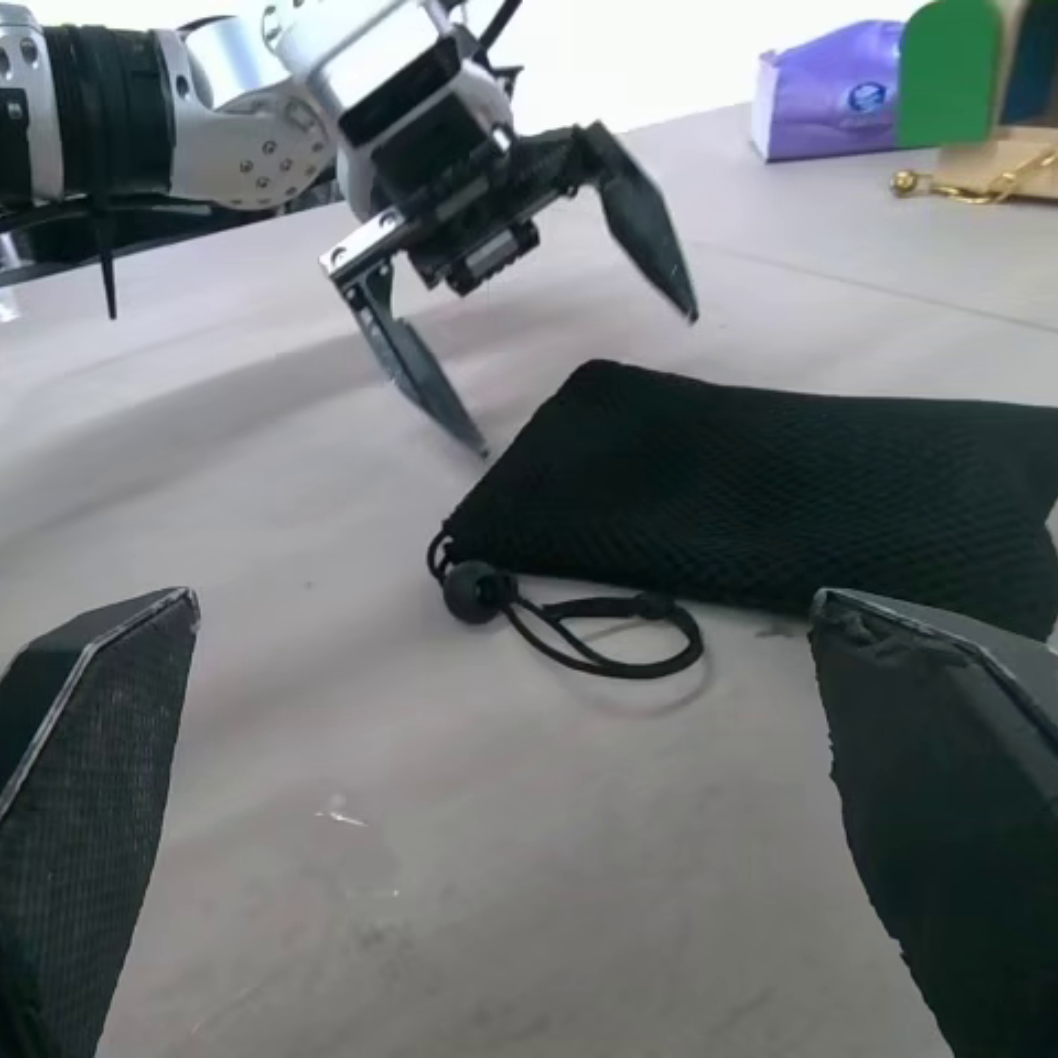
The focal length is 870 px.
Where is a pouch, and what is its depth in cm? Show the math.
Location: (792, 497)
Opposite edges: (493, 466), (1043, 524)
Size in the image = √((1043 - 493)² + (524 - 466)²) = 553 px
True size ≈ 13.8 cm
Depth = focal length × true size / size in the image = 870 × 13.8 / 553 = 21.7 cm
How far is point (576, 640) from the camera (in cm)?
21.2
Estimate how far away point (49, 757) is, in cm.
6.5
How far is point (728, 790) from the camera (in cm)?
16.8
